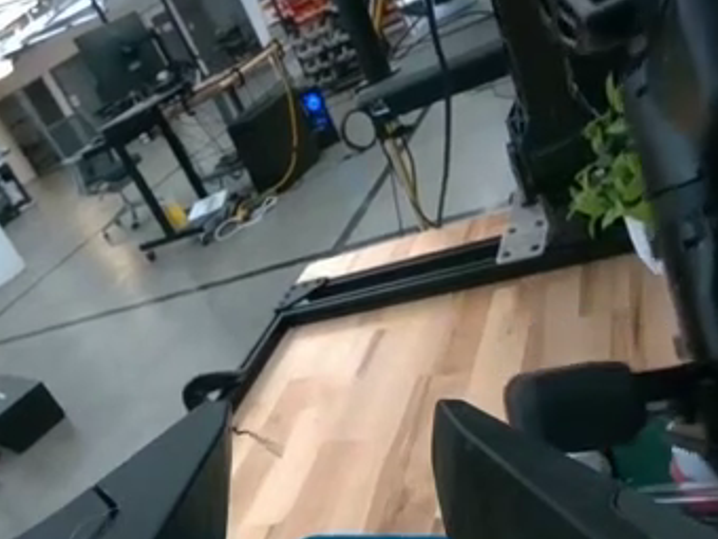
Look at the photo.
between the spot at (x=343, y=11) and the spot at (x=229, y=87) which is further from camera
the spot at (x=229, y=87)
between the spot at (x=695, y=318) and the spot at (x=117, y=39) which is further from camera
the spot at (x=117, y=39)
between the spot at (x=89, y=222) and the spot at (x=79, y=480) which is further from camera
the spot at (x=89, y=222)
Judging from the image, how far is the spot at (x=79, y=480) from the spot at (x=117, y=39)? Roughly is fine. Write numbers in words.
three hundred seventeen centimetres
